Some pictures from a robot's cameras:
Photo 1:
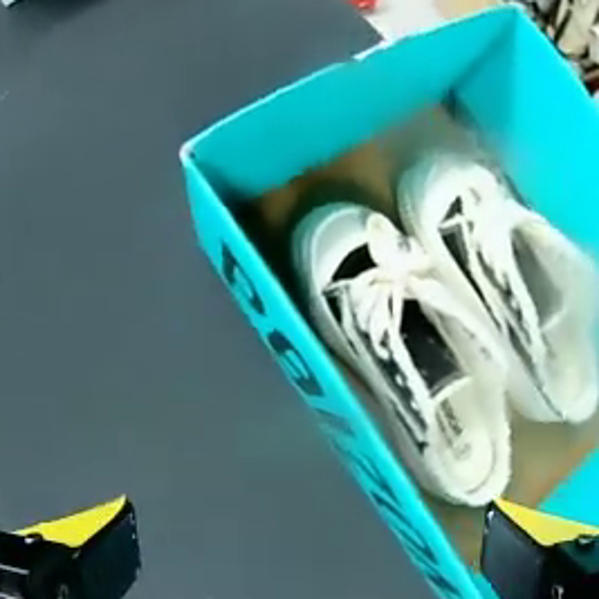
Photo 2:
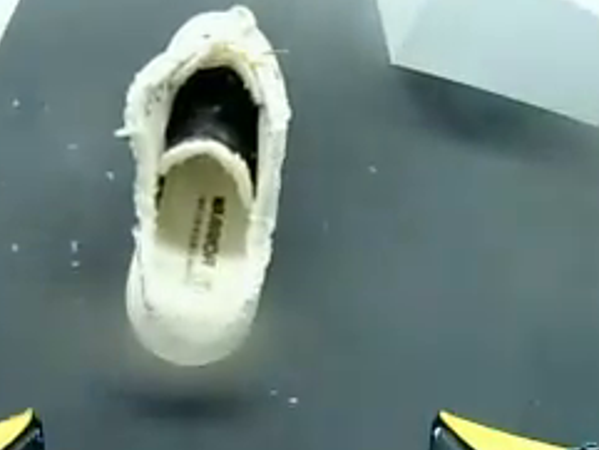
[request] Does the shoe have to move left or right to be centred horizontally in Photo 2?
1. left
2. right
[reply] 2
